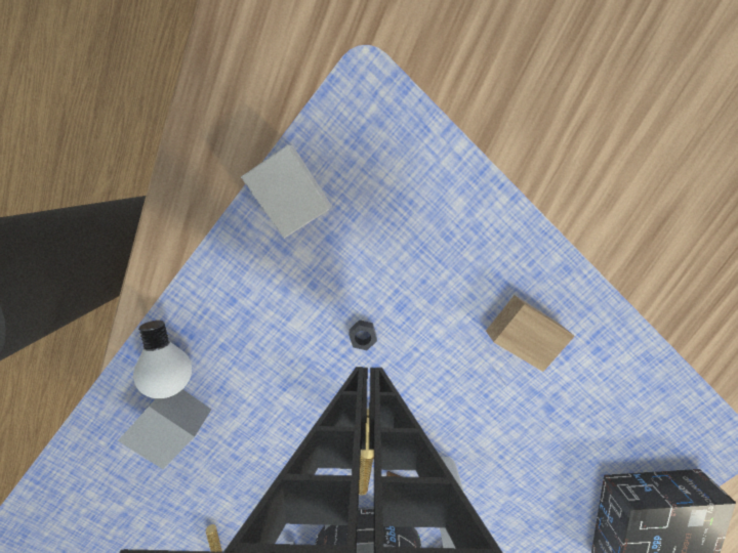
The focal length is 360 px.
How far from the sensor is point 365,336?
23.4 centimetres

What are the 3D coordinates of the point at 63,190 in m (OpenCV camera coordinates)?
(-0.906, -0.253, 1.063)

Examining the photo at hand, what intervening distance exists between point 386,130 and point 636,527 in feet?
1.03

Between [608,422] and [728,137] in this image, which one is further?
[608,422]

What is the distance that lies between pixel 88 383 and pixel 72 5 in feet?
3.77

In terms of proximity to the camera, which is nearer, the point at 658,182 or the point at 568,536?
the point at 658,182

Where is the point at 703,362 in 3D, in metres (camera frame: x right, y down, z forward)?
(0.227, 0.058, 0.243)

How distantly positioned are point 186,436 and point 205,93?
0.20m

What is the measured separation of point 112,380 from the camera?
0.24m

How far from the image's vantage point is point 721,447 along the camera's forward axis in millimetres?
265

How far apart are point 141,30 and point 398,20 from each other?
3.620ft

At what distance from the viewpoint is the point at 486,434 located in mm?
259

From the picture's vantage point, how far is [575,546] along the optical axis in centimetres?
29.4

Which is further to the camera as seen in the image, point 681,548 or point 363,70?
point 681,548

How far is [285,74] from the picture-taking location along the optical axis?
188 millimetres

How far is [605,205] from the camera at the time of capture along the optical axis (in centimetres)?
21.0

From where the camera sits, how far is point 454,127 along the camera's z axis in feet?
0.65
